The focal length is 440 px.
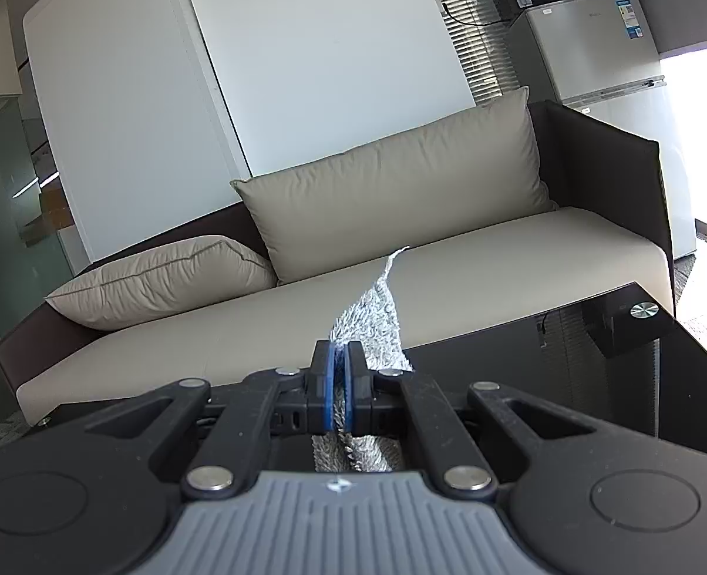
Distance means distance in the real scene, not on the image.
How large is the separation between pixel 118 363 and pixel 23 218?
286.5 cm

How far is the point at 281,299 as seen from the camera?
121.2 centimetres

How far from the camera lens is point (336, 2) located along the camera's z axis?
137.3 centimetres

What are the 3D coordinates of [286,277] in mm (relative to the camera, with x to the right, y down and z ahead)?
(-227, -33, 1465)

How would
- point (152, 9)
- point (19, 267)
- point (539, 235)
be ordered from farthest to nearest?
point (19, 267)
point (152, 9)
point (539, 235)

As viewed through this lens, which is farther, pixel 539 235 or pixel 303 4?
pixel 303 4

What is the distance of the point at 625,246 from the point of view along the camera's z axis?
0.744 m

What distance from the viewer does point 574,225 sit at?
3.116 ft

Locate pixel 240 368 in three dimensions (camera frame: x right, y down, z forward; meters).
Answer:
(-0.223, 0.164, 0.841)

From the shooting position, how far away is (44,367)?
1446 mm

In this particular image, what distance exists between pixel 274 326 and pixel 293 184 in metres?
0.525

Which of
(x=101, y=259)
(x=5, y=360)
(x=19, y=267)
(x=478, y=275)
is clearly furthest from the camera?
(x=19, y=267)

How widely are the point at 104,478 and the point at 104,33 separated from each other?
2209mm

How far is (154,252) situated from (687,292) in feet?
6.108

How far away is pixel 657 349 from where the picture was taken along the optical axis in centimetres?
38.3

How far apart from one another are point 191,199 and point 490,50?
4.812 feet

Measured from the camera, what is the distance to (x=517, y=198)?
1.198 meters

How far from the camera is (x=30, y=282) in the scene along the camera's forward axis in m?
2.887

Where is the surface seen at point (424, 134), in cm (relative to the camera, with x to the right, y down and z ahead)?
(21.4, -44.8, 122.4)

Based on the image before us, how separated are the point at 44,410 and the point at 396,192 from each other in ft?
4.560

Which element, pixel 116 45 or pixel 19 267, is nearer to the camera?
pixel 116 45

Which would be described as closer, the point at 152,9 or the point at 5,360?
the point at 5,360

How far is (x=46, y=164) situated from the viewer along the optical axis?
3135 mm
